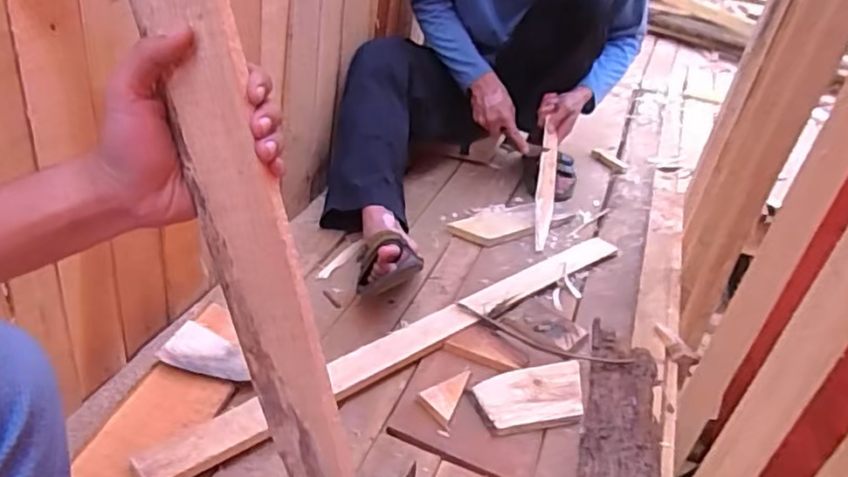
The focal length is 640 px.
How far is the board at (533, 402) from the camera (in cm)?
90.6
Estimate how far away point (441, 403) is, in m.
0.890
